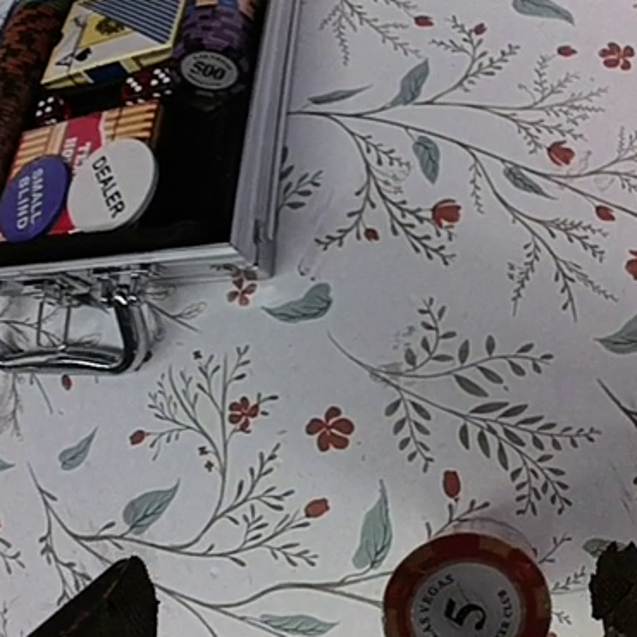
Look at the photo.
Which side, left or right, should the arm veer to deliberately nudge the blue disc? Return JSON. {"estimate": "left"}
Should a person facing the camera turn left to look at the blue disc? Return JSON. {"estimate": "no"}
